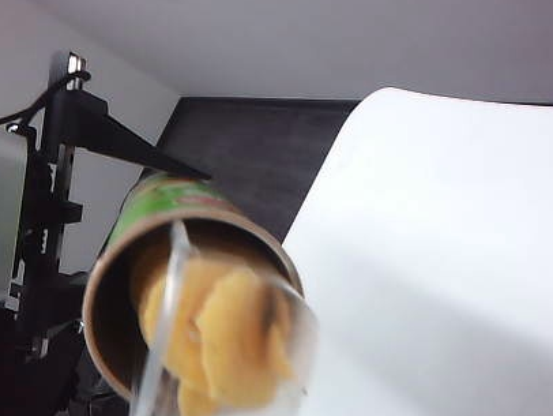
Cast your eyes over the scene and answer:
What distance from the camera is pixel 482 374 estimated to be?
15.32 inches

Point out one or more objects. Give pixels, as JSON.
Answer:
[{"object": "container", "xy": [300, 340]}]

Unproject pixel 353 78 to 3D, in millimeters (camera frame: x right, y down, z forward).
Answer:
(208, -350, 1721)

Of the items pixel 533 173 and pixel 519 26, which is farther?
pixel 519 26

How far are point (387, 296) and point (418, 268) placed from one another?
1.33 inches

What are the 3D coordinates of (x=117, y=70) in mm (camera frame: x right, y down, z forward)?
(-688, -596, 2690)

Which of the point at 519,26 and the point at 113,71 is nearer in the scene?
the point at 519,26

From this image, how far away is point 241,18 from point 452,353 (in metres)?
1.345

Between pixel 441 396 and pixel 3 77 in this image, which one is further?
pixel 3 77

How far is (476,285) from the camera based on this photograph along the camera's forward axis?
42.9 centimetres

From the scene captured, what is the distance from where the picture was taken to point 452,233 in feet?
1.541

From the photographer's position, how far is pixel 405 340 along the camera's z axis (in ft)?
1.488

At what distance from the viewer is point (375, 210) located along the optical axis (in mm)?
559

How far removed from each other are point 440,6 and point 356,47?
366mm

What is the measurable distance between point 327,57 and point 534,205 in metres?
1.295

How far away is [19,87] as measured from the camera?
2.479 m

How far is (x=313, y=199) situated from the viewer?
25.82 inches

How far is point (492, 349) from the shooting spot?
15.47 inches
